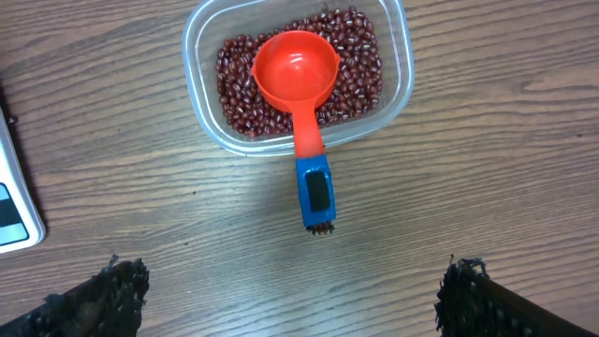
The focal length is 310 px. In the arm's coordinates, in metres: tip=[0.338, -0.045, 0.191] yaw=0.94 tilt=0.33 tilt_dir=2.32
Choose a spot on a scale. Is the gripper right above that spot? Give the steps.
Scale: pixel (21, 227)
Where the gripper would land: (283, 182)
Offset right in the image ~ -0.234 m
Offset up in the image ~ -0.039 m
Image right, in the arm's axes = (cos(yaw), sin(yaw)) = (cos(0.94), sin(0.94)) = (0.590, 0.808)
Image up, in the arm's axes = (-sin(yaw), cos(yaw)) = (-0.808, 0.590)
Move = offset right * image right + offset up * image up = -0.234 * (0.590, 0.808) + (-0.039) * (-0.808, 0.590) = (-0.107, -0.212) m
Target = tip + move = (0.338, -0.045) + (-0.107, -0.212) = (0.231, -0.257) m
Length of the move = sqrt((-0.107)**2 + (-0.212)**2) = 0.237 m
Lined up (within 0.02 m)? 0.237 >= 0.02, so no
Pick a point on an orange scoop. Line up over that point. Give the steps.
Orange scoop: pixel (296, 64)
Where the gripper would land: (283, 182)
Offset right in the image ~ 0.009 m
Offset up in the image ~ 0.103 m
Image right, in the arm's axes = (cos(yaw), sin(yaw)) = (cos(0.94), sin(0.94)) = (0.590, 0.808)
Image up, in the arm's axes = (-sin(yaw), cos(yaw)) = (-0.808, 0.590)
Move = offset right * image right + offset up * image up = 0.009 * (0.590, 0.808) + 0.103 * (-0.808, 0.590) = (-0.078, 0.068) m
Target = tip + move = (0.338, -0.045) + (-0.078, 0.068) = (0.260, 0.023) m
Length of the move = sqrt((-0.078)**2 + 0.068**2) = 0.103 m
Lined up to begin with (within 0.02 m)? 0.103 >= 0.02, so no
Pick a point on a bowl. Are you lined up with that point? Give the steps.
Bowl: pixel (223, 19)
Where the gripper would land: (283, 182)
Offset right in the image ~ -0.046 m
Offset up in the image ~ 0.129 m
Image right, in the arm's axes = (cos(yaw), sin(yaw)) = (cos(0.94), sin(0.94)) = (0.590, 0.808)
Image up, in the arm's axes = (-sin(yaw), cos(yaw)) = (-0.808, 0.590)
Move = offset right * image right + offset up * image up = -0.046 * (0.590, 0.808) + 0.129 * (-0.808, 0.590) = (-0.131, 0.039) m
Target = tip + move = (0.338, -0.045) + (-0.131, 0.039) = (0.207, -0.006) m
Length of the move = sqrt((-0.131)**2 + 0.039**2) = 0.137 m
Lined up (within 0.02 m)? 0.137 >= 0.02, so no
